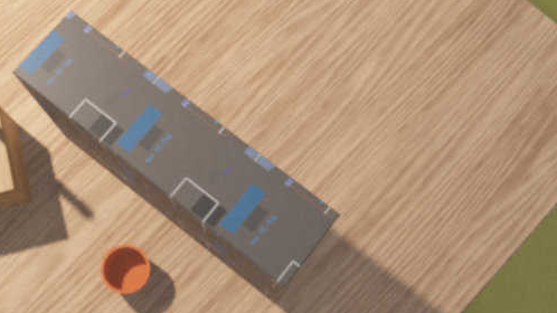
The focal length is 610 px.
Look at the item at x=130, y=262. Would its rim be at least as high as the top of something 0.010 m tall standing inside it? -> Yes.
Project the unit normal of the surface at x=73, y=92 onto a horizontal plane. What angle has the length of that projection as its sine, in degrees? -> 0
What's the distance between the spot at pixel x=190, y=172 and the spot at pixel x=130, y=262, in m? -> 0.136
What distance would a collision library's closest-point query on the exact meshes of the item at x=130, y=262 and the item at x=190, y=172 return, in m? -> 0.031
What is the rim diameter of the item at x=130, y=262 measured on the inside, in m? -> 0.031
